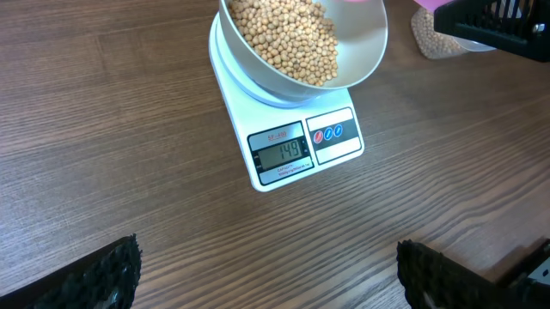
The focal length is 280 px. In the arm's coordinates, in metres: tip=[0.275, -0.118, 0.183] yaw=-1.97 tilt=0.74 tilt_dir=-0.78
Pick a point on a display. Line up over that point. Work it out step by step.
Display: at (284, 153)
Where the gripper would land: (209, 228)
Gap right in the image: about 0.071 m
Gap up in the image: about 0.080 m
Image right, in the arm's axes = (cos(yaw), sin(yaw)) = (cos(-1.97), sin(-1.97)) = (-0.389, -0.921)
Image up, in the arm's axes = (-sin(yaw), cos(yaw)) = (0.921, -0.389)
Move = gap right * image right + gap up * image up = 0.071 * (-0.389, -0.921) + 0.080 * (0.921, -0.389) = (0.046, -0.097) m
Goal = tip + move = (0.275, -0.118) + (0.046, -0.097) = (0.321, -0.215) m
Length of the move = sqrt(0.046^2 + (-0.097)^2) = 0.107 m
Lined up to begin with (within 0.02 m)? 0.107 >= 0.02, so no
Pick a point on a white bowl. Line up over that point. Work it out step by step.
White bowl: at (359, 20)
Where the gripper would land: (209, 228)
Gap right in the image: about 0.135 m
Gap up in the image: about 0.220 m
Image right, in the arm's axes = (cos(yaw), sin(yaw)) = (cos(-1.97), sin(-1.97)) = (-0.389, -0.921)
Image up, in the arm's axes = (-sin(yaw), cos(yaw)) = (0.921, -0.389)
Move = gap right * image right + gap up * image up = 0.135 * (-0.389, -0.921) + 0.220 * (0.921, -0.389) = (0.150, -0.210) m
Goal = tip + move = (0.275, -0.118) + (0.150, -0.210) = (0.425, -0.328) m
Length of the move = sqrt(0.150^2 + (-0.210)^2) = 0.258 m
Lined up to begin with (within 0.02 m)? 0.258 >= 0.02, so no
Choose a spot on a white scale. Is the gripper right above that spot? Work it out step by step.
White scale: at (301, 140)
Where the gripper would land: (209, 228)
Gap right in the image: about 0.092 m
Gap up in the image: about 0.096 m
Image right, in the arm's axes = (cos(yaw), sin(yaw)) = (cos(-1.97), sin(-1.97)) = (-0.389, -0.921)
Image up, in the arm's axes = (-sin(yaw), cos(yaw)) = (0.921, -0.389)
Move = gap right * image right + gap up * image up = 0.092 * (-0.389, -0.921) + 0.096 * (0.921, -0.389) = (0.053, -0.122) m
Goal = tip + move = (0.275, -0.118) + (0.053, -0.122) = (0.328, -0.240) m
Length of the move = sqrt(0.053^2 + (-0.122)^2) = 0.133 m
Lined up (within 0.02 m)? 0.133 >= 0.02, so no
